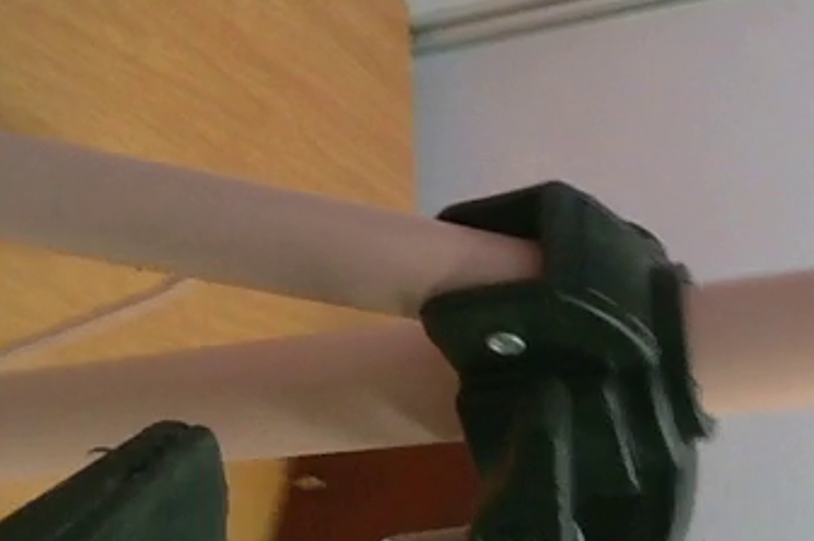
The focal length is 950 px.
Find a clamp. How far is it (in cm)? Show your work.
Position in the image: (568, 409)
Opposite edges: (465, 427), (693, 387)
Span in pixels = √((693 − 465)² + (427 − 387)²) = 231 px
True span ≈ 3.0 cm
Depth = focal length × true span ÷ span in pixels = 950 × 3.0 ÷ 231 = 12.3 cm
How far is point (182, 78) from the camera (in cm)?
50.0
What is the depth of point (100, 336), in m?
0.41
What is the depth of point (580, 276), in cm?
11.5
